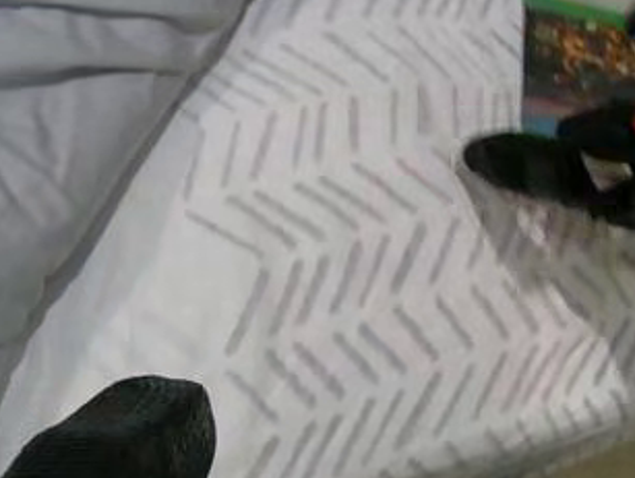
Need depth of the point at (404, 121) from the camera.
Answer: Looks like 41.6 centimetres.
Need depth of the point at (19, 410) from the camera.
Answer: Looks like 32.8 centimetres.
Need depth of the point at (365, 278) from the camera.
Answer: Looks like 38.3 centimetres.
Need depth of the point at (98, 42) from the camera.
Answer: Looks like 34.3 centimetres.
